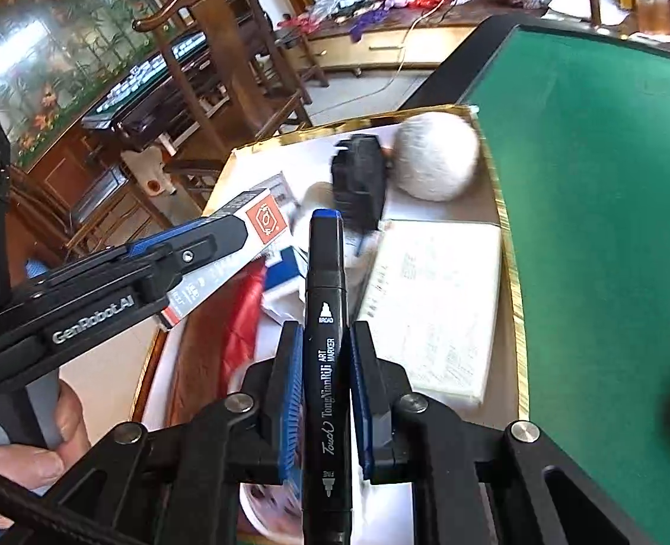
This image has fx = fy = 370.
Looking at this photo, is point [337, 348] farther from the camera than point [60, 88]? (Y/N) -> N.
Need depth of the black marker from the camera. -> Approx. 10.5 cm.
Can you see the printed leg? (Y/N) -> N.
